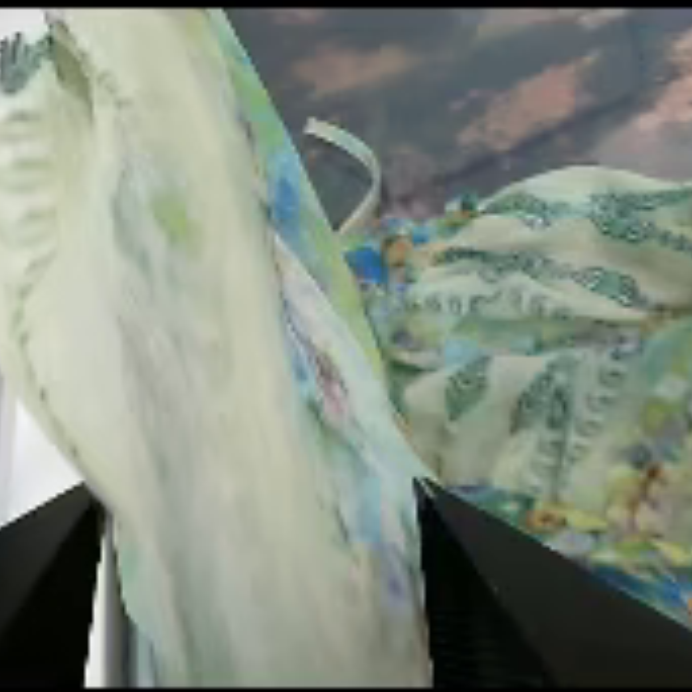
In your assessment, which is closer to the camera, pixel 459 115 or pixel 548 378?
pixel 548 378

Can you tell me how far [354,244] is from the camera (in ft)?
1.754

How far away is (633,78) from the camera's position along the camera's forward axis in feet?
1.744

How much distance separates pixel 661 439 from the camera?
0.390m

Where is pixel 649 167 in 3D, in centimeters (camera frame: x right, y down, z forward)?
(15.1, -8.9, 49.0)

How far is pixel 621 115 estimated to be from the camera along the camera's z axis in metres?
0.519

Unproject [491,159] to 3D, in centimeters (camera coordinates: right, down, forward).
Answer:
(8.1, -10.4, 53.8)

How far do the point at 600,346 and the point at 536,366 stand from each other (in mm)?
30

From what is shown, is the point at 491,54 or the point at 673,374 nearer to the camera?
the point at 673,374

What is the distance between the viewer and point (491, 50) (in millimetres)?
595

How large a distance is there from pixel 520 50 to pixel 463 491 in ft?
0.997

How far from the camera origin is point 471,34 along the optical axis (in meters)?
0.612

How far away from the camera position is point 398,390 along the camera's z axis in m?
0.453

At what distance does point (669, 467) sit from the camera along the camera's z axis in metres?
0.377

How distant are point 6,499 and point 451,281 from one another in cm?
27.7

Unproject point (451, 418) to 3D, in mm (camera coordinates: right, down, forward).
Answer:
(48, 34, 435)

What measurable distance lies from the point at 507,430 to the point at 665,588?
101mm

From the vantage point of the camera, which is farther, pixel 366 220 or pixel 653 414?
pixel 366 220

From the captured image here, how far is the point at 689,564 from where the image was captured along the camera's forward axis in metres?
0.352

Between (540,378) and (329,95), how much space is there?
0.299 meters

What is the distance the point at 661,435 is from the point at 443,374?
0.331 feet
